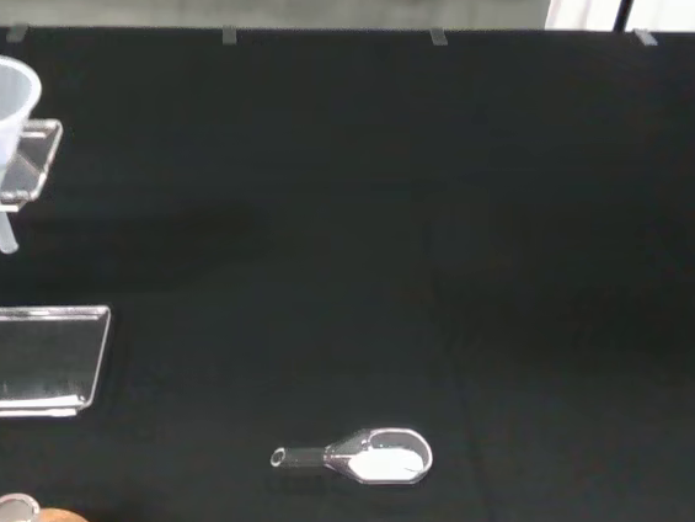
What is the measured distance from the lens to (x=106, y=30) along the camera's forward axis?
929 mm

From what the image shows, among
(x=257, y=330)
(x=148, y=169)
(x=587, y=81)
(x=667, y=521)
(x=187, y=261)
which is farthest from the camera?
(x=587, y=81)

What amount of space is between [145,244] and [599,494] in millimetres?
410

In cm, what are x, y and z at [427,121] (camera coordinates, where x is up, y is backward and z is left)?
(15.3, -82.5, -8.7)

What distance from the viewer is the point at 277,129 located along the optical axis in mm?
796

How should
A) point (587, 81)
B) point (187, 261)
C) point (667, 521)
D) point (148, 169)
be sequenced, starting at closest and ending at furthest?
point (667, 521)
point (187, 261)
point (148, 169)
point (587, 81)

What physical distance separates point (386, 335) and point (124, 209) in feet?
0.90

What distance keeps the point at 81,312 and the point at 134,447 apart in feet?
0.45

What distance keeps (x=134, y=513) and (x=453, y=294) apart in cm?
30.3

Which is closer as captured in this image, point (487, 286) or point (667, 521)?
point (667, 521)

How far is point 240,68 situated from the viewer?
2.892 feet

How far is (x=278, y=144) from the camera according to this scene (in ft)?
2.54

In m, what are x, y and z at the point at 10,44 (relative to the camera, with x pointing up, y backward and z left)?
(0.255, -0.888, 0.397)

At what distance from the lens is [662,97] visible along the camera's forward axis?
889mm

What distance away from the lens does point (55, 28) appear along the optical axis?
3.026 ft

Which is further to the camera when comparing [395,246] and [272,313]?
[395,246]

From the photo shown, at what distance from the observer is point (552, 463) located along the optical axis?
1.701ft

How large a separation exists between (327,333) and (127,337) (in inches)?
6.06

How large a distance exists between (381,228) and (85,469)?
0.33 metres

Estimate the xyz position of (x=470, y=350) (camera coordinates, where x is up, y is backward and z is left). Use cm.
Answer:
(-7.0, -58.7, -9.6)

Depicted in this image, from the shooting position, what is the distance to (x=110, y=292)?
0.61m

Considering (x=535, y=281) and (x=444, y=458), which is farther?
(x=535, y=281)

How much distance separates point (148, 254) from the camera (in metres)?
0.64
